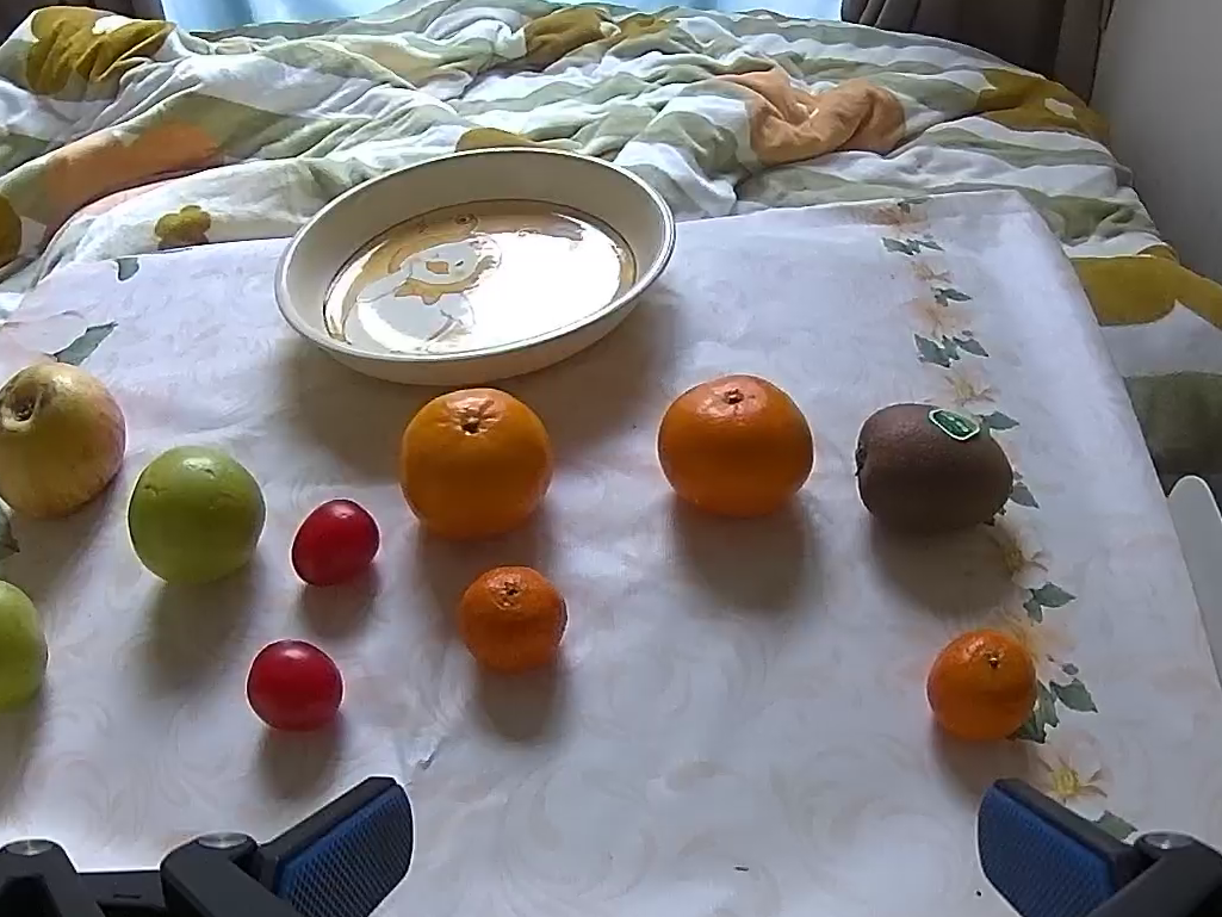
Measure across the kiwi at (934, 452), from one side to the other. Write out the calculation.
Actual span ≈ 4.6 cm
Opposite edges: (934, 408), (934, 532)
Span in pixels = 532 - 408 = 124 px
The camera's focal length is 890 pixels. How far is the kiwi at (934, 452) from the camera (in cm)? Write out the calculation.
Distance from the camera = focal length × actual span / span in pixels = 890 × 4.6 / 124 = 33.0 cm
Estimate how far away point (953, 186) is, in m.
0.855
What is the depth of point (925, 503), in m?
0.318
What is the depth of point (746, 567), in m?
0.325
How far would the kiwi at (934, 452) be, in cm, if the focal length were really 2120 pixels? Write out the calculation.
Distance from the camera = focal length × actual span / span in pixels = 2120 × 4.6 / 124 = 78.6 cm
